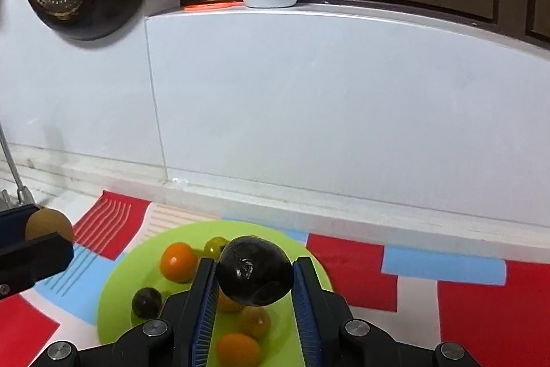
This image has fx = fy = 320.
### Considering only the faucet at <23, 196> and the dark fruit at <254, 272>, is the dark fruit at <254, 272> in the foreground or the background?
The foreground.

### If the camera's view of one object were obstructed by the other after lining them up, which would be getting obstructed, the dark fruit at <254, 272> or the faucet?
The faucet.

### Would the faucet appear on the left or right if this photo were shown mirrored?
Right.

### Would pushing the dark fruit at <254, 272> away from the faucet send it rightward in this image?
Yes.

